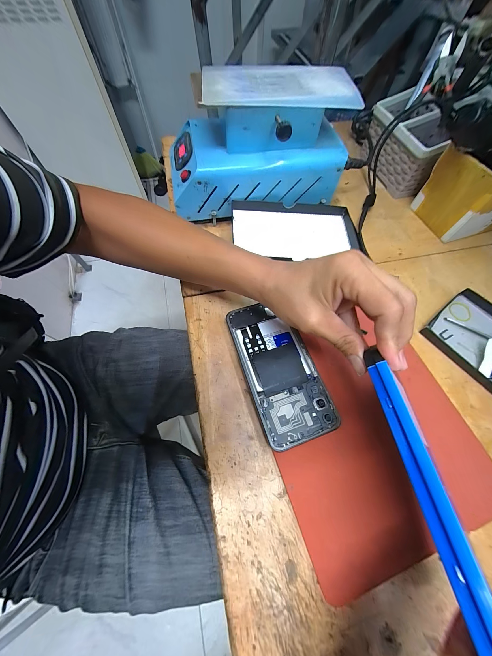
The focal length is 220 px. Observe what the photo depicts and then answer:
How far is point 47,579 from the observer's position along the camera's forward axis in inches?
11.28

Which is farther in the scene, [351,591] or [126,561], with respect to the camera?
[126,561]

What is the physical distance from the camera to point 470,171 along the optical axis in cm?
28.3

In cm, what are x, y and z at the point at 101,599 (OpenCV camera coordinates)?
(-18.7, 35.0, 28.8)

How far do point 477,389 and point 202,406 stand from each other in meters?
0.309

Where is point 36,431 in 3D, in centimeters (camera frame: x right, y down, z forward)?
(-24.3, 12.0, 25.9)

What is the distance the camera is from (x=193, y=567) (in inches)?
11.79

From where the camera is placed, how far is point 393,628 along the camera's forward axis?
0.568ft

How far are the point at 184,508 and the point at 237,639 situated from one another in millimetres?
193

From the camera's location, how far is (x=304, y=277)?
182 mm

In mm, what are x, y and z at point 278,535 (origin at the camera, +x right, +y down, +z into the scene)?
(28, 183, 196)

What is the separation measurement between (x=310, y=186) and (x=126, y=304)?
1.062m

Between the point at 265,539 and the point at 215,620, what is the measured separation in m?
0.846

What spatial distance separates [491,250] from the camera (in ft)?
1.110

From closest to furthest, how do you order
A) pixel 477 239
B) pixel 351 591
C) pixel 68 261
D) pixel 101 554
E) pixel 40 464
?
pixel 351 591 → pixel 40 464 → pixel 101 554 → pixel 477 239 → pixel 68 261

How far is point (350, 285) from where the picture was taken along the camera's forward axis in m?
0.158

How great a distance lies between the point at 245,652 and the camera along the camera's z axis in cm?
16.6

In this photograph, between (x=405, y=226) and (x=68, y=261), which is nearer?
(x=405, y=226)

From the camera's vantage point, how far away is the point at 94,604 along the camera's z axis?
0.290m

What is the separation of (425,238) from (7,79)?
1.315 m

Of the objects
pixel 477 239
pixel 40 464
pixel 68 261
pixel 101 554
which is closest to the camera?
pixel 40 464

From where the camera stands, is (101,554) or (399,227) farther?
(399,227)

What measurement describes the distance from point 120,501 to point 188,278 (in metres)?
0.340
